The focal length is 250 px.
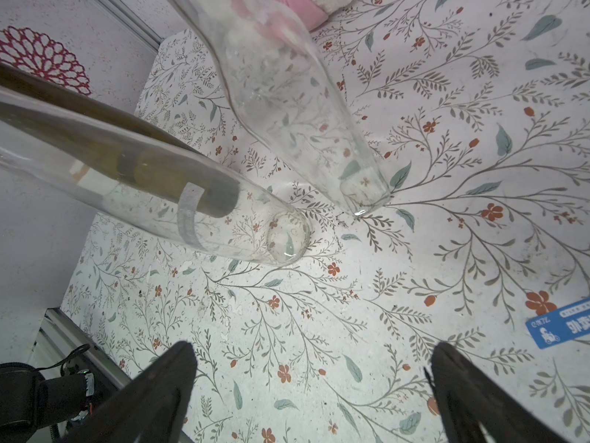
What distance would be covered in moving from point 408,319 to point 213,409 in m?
0.271

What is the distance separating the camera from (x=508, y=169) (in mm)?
216

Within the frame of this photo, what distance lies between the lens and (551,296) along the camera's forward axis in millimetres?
183

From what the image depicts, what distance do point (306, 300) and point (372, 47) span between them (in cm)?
32.9

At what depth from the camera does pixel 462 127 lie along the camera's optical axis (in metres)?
0.247

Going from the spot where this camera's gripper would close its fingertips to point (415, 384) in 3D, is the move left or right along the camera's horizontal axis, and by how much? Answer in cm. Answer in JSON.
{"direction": "right", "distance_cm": 10.2}

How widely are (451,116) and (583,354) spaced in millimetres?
220

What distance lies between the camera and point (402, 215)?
25.9 centimetres

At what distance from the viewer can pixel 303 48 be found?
12.5cm

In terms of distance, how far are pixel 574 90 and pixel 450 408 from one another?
0.948ft

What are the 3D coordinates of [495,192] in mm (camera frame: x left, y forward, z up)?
(-188, 218, 25)

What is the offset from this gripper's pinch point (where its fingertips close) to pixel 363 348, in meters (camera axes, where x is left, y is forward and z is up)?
(-0.063, 0.154, -0.071)

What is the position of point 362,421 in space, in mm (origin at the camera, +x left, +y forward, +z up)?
(-65, 236, -178)

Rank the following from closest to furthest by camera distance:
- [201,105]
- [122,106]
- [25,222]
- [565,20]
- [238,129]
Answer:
[565,20] → [238,129] → [201,105] → [25,222] → [122,106]

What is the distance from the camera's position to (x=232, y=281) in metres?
0.367

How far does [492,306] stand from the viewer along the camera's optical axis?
0.201 metres

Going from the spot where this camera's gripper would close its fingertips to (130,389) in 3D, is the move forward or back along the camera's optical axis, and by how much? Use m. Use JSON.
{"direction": "back", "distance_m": 0.021}

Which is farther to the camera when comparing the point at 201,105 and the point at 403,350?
the point at 201,105

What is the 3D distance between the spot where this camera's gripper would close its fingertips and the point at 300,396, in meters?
0.219

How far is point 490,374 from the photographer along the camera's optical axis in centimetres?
19.3

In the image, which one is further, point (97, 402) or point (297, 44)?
point (97, 402)

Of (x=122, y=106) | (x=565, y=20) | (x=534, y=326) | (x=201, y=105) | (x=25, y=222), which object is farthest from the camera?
(x=122, y=106)

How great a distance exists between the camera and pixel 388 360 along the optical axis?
0.772ft

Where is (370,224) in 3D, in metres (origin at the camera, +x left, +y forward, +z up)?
(-0.086, 0.276, -0.003)

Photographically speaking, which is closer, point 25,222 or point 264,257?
point 264,257

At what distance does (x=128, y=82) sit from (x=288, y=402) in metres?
0.860

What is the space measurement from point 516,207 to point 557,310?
8.1 cm
